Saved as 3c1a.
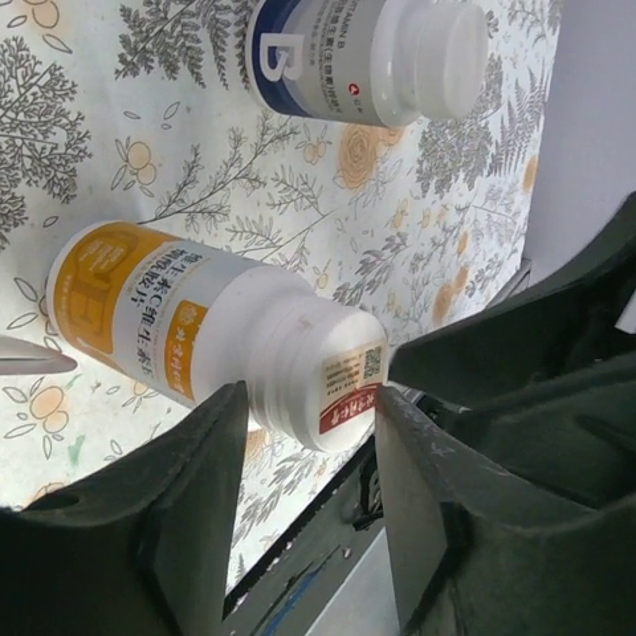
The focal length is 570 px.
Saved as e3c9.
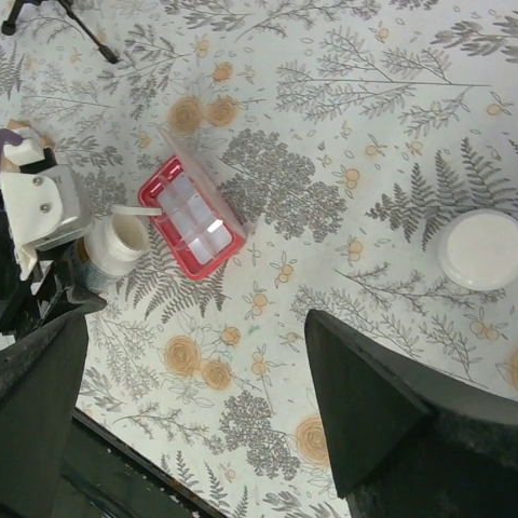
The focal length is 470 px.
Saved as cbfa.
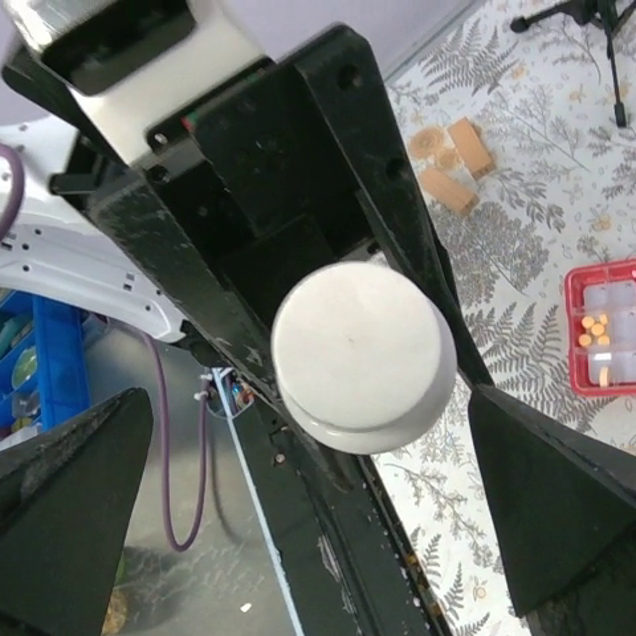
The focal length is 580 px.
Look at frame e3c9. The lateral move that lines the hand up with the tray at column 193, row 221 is 0.3 centimetres to the left.
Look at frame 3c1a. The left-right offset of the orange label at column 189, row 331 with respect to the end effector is 3.3 centimetres to the left.
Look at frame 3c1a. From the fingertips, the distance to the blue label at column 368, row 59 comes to 12.5 centimetres.
